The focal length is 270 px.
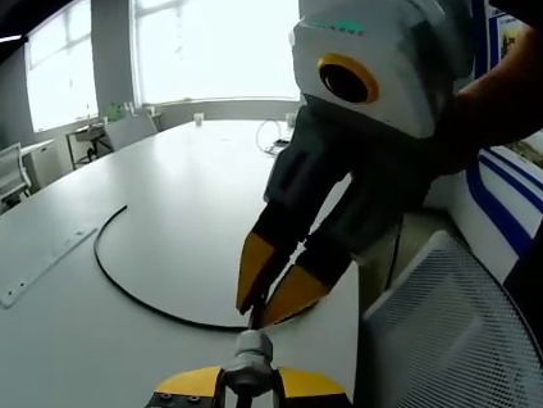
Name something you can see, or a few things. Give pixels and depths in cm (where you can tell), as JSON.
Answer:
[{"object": "white mesh chair", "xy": [473, 374]}, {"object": "gland", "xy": [249, 354], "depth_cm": 10.4}]

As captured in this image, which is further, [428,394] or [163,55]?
[163,55]

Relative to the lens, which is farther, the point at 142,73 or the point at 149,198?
the point at 142,73

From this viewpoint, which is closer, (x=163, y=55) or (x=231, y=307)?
(x=231, y=307)

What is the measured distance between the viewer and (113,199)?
69.2 centimetres

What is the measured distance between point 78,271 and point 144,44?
116.36 inches

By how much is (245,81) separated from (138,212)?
214.4cm

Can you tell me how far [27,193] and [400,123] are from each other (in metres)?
3.772

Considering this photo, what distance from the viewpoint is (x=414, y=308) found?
262 mm

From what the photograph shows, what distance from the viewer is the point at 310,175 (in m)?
0.155

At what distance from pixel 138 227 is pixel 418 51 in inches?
23.15

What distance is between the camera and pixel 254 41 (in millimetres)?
2207

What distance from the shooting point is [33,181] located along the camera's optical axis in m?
2.389

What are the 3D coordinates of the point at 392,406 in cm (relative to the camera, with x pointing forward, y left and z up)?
(20.5, -13.5, -20.2)

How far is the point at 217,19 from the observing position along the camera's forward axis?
85.45 inches

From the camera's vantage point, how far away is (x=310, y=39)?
0.094 metres

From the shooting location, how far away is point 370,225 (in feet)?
0.431

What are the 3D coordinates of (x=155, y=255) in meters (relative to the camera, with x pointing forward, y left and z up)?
(0.452, 0.209, -0.090)
